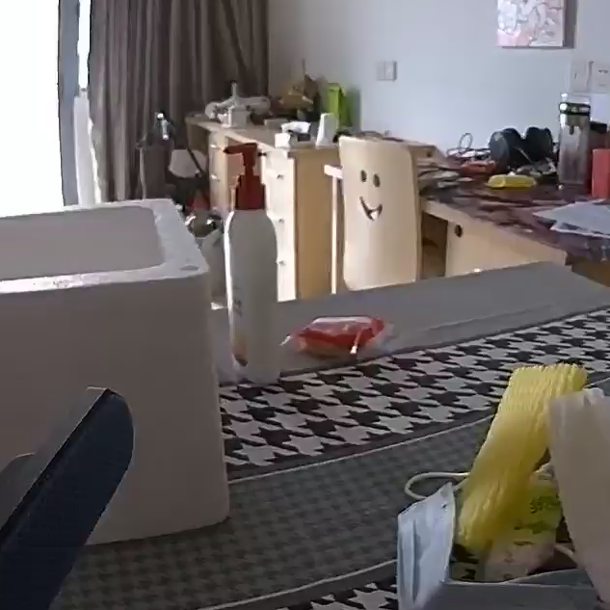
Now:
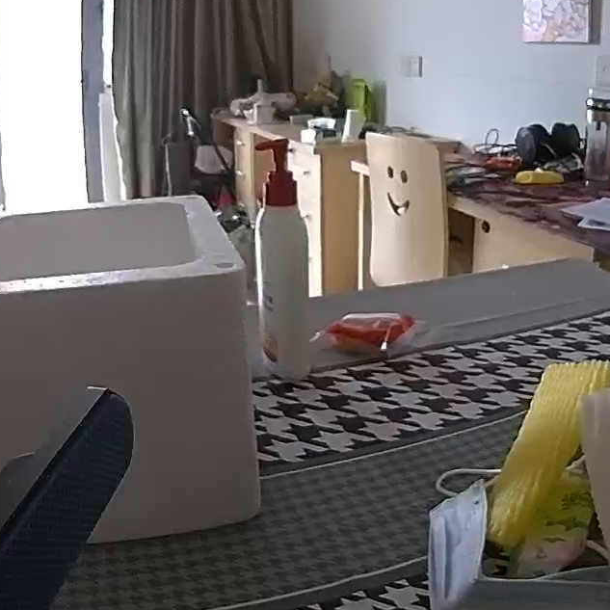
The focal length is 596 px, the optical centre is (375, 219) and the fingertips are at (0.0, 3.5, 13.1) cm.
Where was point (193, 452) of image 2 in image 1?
[163, 455]
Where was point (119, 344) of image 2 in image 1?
[89, 347]
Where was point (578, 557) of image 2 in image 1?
[547, 560]
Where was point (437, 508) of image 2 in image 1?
[406, 512]
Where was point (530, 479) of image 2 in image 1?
[497, 483]
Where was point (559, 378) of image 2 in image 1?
[526, 381]
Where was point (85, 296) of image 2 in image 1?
[53, 299]
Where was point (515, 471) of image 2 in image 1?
[483, 474]
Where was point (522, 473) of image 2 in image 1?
[490, 477]
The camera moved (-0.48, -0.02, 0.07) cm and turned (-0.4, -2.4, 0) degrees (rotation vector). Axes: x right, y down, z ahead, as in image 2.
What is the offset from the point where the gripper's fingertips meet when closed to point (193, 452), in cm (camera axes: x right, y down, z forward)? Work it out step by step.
Match in image 1: (163, 455)
Lens distortion: too large to triangulate
Depth ≈ 28.9 cm
Right of the camera ≈ -9.7 cm
Down from the camera ≈ 12.4 cm
Offset = (right, down, depth) - fingertips = (-9.7, 12.4, 28.9) - (0.0, 3.5, 13.1) = (-9.7, 8.9, 15.8) cm
Between the fingers? no
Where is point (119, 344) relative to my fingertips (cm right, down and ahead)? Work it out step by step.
Match in image 1: (89, 347)
Lens distortion: too large to triangulate
Depth ≈ 25.9 cm
Right of the camera ≈ -12.1 cm
Down from the camera ≈ 5.9 cm
Offset = (right, down, depth) - fingertips = (-12.1, 5.9, 25.9) - (0.0, 3.5, 13.1) = (-12.1, 2.4, 12.8) cm
Between the fingers? no
